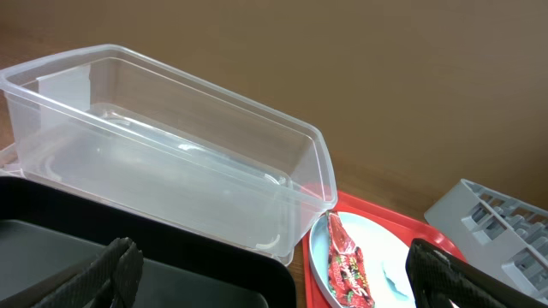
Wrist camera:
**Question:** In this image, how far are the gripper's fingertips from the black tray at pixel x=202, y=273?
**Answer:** 196 mm

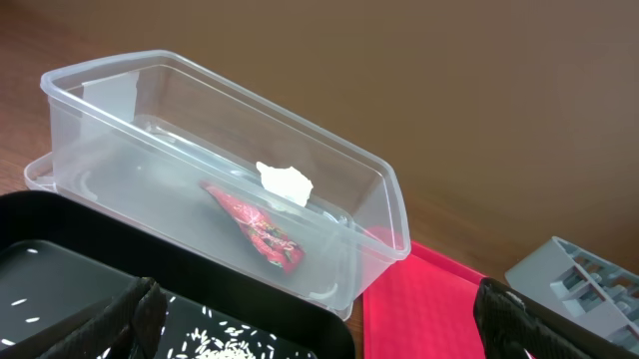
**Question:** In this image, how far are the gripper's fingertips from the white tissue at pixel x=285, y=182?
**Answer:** 286 mm

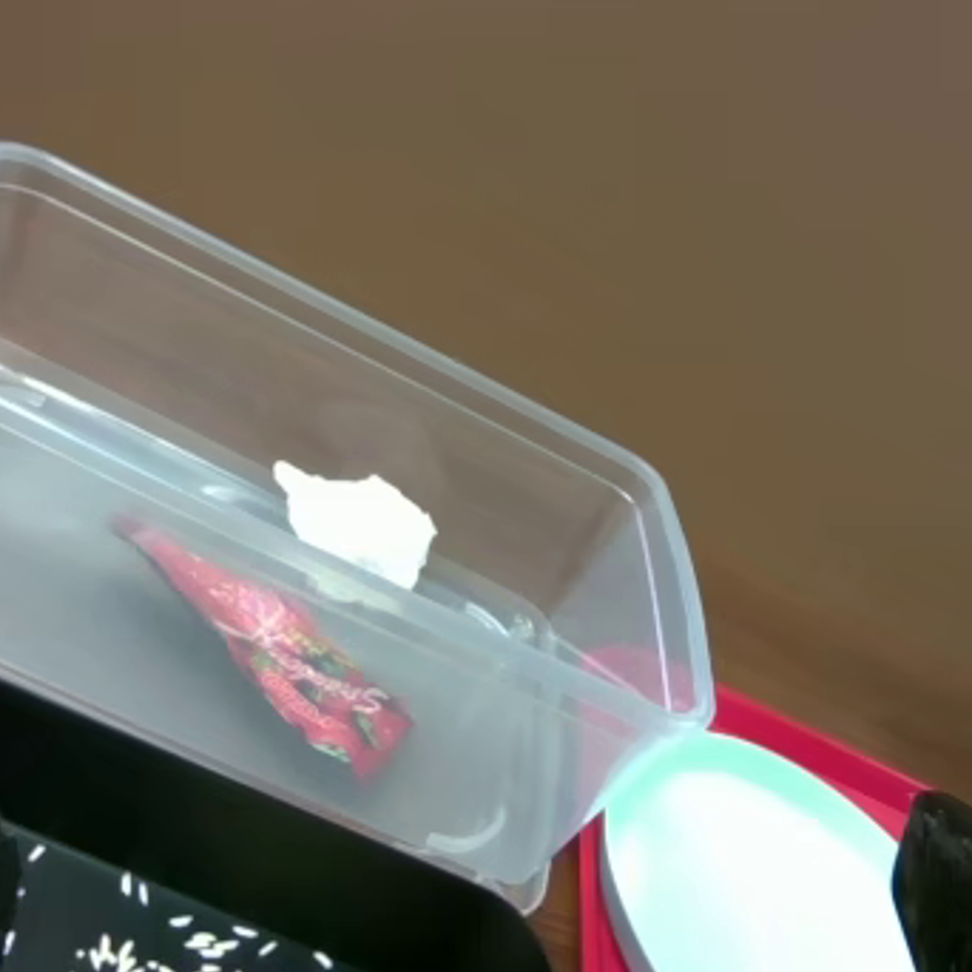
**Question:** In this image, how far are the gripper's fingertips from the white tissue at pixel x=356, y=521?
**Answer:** 286 mm

